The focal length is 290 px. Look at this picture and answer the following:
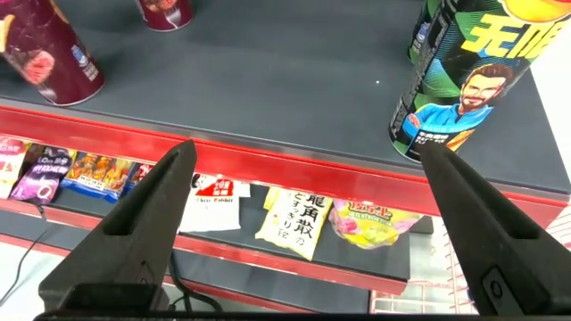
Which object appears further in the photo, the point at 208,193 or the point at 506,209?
the point at 208,193

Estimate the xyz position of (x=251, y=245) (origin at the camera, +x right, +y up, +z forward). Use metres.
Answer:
(-0.069, -0.186, 0.655)

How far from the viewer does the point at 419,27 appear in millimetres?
308

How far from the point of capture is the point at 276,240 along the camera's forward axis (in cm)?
63.8

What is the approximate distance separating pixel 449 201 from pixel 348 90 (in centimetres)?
23.1

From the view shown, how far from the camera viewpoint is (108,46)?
1.253 feet

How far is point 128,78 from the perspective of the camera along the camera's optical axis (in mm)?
341

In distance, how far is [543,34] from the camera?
0.148 m

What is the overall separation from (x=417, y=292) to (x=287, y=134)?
0.997m

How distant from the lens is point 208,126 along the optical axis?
29.2cm

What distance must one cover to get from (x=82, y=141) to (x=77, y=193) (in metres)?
0.520

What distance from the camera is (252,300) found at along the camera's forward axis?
99.6 cm

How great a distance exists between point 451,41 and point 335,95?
5.77 inches

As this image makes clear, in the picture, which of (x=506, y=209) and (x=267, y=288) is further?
(x=267, y=288)

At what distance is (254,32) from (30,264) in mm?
1309

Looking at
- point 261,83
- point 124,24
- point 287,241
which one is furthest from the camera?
point 287,241

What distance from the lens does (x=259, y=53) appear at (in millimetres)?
359

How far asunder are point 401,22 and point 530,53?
0.262m

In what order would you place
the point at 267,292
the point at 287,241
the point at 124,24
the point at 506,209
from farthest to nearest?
the point at 267,292 → the point at 287,241 → the point at 124,24 → the point at 506,209

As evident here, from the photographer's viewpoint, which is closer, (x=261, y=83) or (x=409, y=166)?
(x=409, y=166)

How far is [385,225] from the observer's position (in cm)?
55.8

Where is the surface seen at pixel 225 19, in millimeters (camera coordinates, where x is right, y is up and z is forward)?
(-79, 197, 406)

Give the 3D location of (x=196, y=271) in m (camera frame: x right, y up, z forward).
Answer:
(-0.297, -0.380, 1.025)
